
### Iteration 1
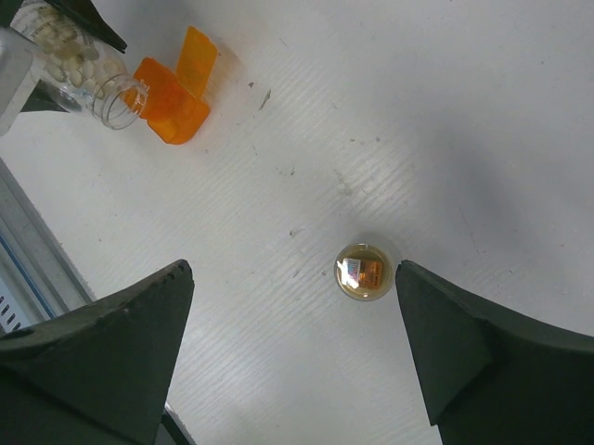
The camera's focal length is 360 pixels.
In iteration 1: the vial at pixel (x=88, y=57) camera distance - 22.4 cm
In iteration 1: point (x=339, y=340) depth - 25.7 cm

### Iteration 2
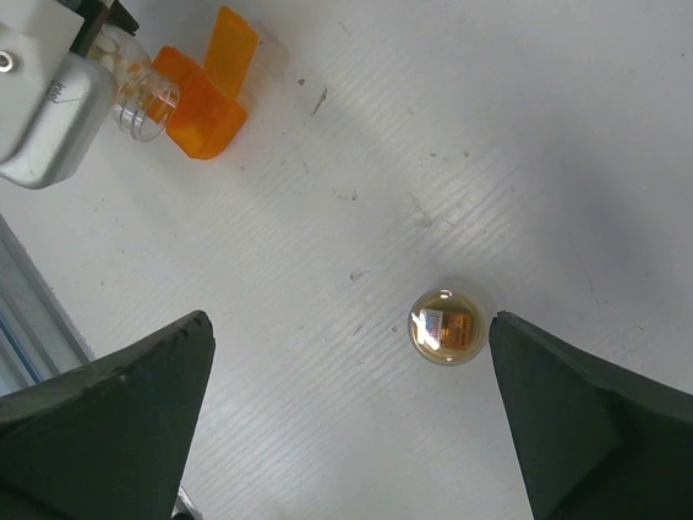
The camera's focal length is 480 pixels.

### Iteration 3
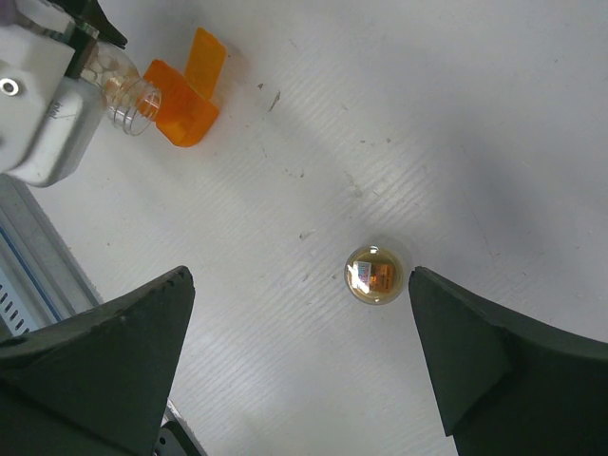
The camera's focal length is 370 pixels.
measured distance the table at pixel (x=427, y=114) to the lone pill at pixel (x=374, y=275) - 10.6 cm
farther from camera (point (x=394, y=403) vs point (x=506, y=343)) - point (x=394, y=403)

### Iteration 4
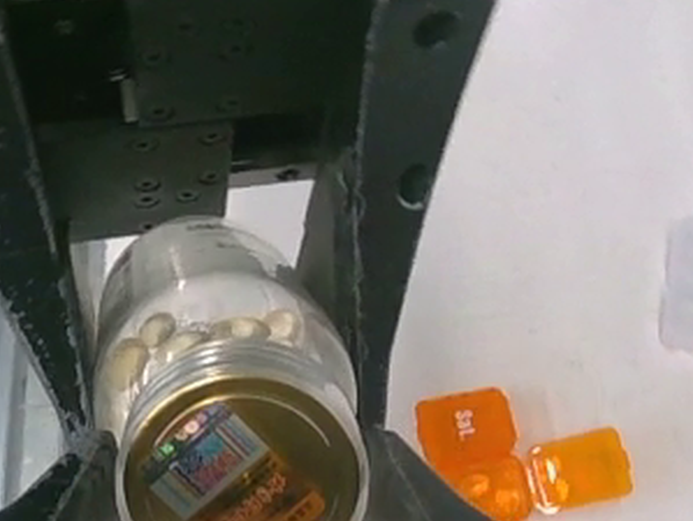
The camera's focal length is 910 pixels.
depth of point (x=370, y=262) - 18.2 cm
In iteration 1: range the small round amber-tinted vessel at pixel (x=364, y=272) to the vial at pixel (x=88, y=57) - 22.0 cm
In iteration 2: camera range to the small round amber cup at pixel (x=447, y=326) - 23.3 cm
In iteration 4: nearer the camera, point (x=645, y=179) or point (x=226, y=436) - point (x=226, y=436)
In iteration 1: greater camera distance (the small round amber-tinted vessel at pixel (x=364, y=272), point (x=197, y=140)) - point (x=197, y=140)
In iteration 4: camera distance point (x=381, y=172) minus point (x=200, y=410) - 3.9 cm
